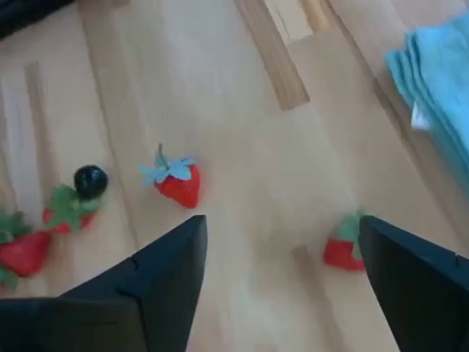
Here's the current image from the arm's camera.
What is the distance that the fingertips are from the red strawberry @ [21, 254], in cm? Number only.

23.4

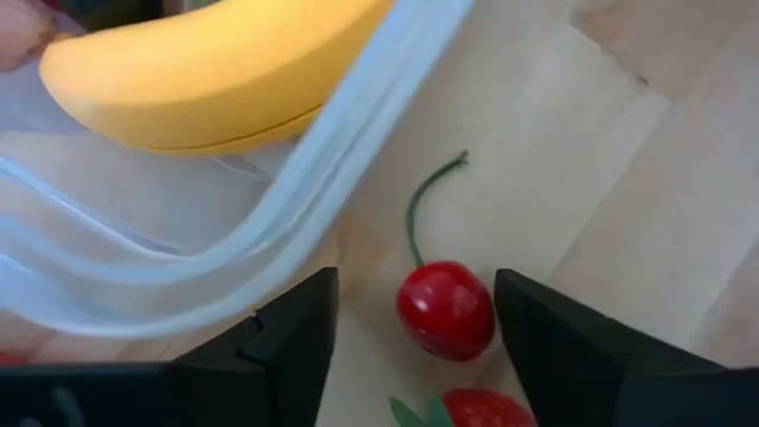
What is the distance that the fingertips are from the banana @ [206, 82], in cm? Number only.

7.6

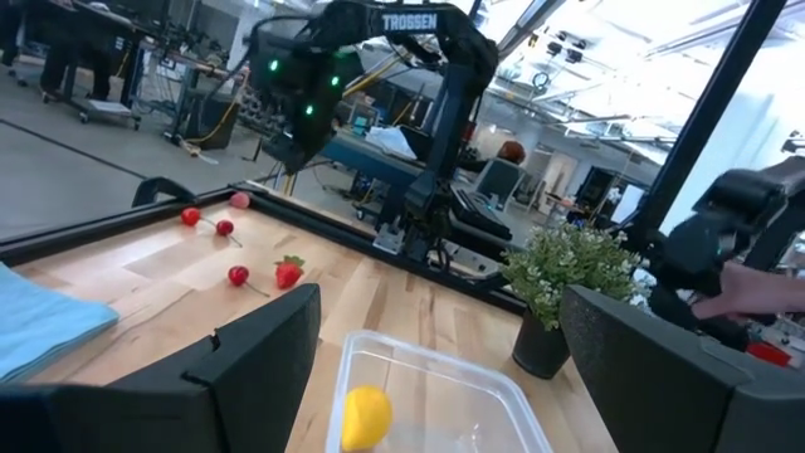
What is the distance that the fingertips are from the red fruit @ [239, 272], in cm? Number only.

44.3

